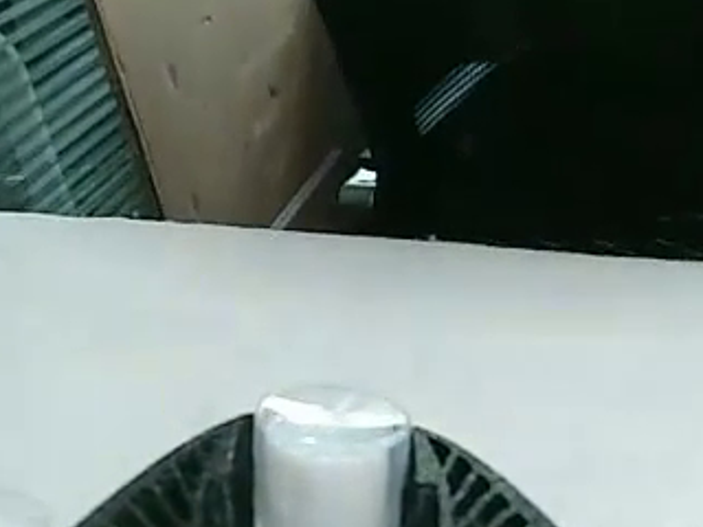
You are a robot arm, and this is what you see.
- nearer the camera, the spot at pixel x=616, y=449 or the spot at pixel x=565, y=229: The spot at pixel x=616, y=449
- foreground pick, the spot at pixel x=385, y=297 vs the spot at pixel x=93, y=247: The spot at pixel x=385, y=297
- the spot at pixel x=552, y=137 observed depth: 56.2 cm
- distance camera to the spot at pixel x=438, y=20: 53.2 cm
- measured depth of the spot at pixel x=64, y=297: 51.0 cm
